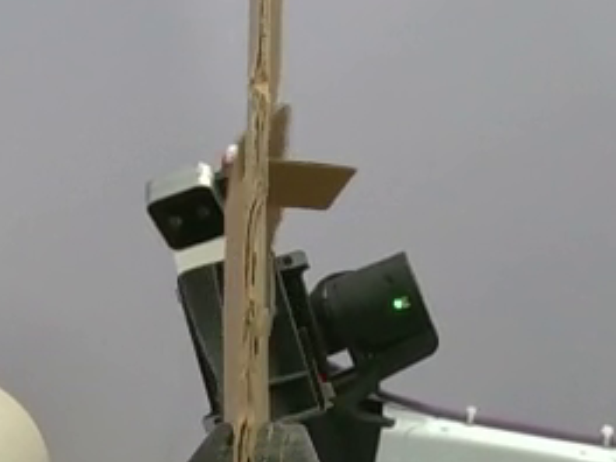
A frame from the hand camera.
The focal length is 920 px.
**Question:** distance from the surface at (416, 29) to the surface at (568, 402)? (Unit: centimeters)
**Answer:** approximately 39.2cm

**Question:** Tell me which of the surface at (267, 451) and the surface at (143, 358) is more distant from the lens.
**Answer:** the surface at (143, 358)

**Question:** Along the viewing direction, how far away is the surface at (416, 29)? (Unit: centimeters)
**Answer:** approximately 86.2cm

**Question:** How far into the scene is the surface at (568, 402), counting from the camera? (Unit: centimeters)
**Answer:** approximately 90.6cm

**Question:** Along the viewing direction, how far away is the surface at (456, 341)? (Unit: centimeters)
**Answer:** approximately 89.9cm

**Question:** How far does the surface at (143, 358) sit from the surface at (530, 225)? (Unit: centimeters)
**Answer:** approximately 39.9cm

